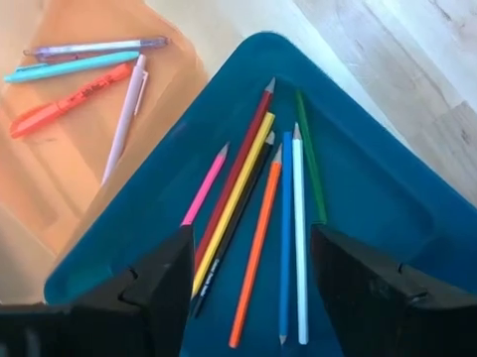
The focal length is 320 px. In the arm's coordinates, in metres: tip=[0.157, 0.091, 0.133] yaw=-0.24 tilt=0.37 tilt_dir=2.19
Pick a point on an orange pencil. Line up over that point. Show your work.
Orange pencil: pixel (274, 172)
Spot straight below the gripper: (287, 183)
Gap right in the image ~ -0.009 m
Gap up in the image ~ 0.009 m
Image right, in the arm's axes = (cos(yaw), sin(yaw)) = (cos(-0.24), sin(-0.24)) = (0.971, -0.238)
Image up, in the arm's axes = (-sin(yaw), cos(yaw)) = (0.238, 0.971)
Move = gap right * image right + gap up * image up = -0.009 * (0.971, -0.238) + 0.009 * (0.238, 0.971) = (-0.007, 0.011) m
Goal = tip + move = (0.157, 0.091) + (-0.007, 0.011) = (0.150, 0.102) m
Length of the move = sqrt((-0.007)**2 + 0.011**2) = 0.013 m
Lined up already (within 0.02 m)? 0.013 < 0.02, so yes
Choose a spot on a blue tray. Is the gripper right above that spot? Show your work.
Blue tray: pixel (396, 207)
Spot straight below the gripper: (287, 183)
Gap right in the image ~ 0.077 m
Gap up in the image ~ -0.015 m
Image right, in the arm's axes = (cos(yaw), sin(yaw)) = (cos(-0.24), sin(-0.24)) = (0.971, -0.238)
Image up, in the arm's axes = (-sin(yaw), cos(yaw)) = (0.238, 0.971)
Move = gap right * image right + gap up * image up = 0.077 * (0.971, -0.238) + (-0.015) * (0.238, 0.971) = (0.071, -0.033) m
Goal = tip + move = (0.157, 0.091) + (0.071, -0.033) = (0.228, 0.058) m
Length of the move = sqrt(0.071**2 + (-0.033)**2) = 0.078 m
Lined up (within 0.02 m)? 0.078 >= 0.02, so no
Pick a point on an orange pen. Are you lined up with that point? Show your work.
Orange pen: pixel (45, 113)
Spot straight below the gripper: (287, 183)
Gap right in the image ~ -0.224 m
Gap up in the image ~ 0.058 m
Image right, in the arm's axes = (cos(yaw), sin(yaw)) = (cos(-0.24), sin(-0.24)) = (0.971, -0.238)
Image up, in the arm's axes = (-sin(yaw), cos(yaw)) = (0.238, 0.971)
Move = gap right * image right + gap up * image up = -0.224 * (0.971, -0.238) + 0.058 * (0.238, 0.971) = (-0.204, 0.110) m
Goal = tip + move = (0.157, 0.091) + (-0.204, 0.110) = (-0.047, 0.201) m
Length of the move = sqrt((-0.204)**2 + 0.110**2) = 0.232 m
Lined up (within 0.02 m)? 0.232 >= 0.02, so no
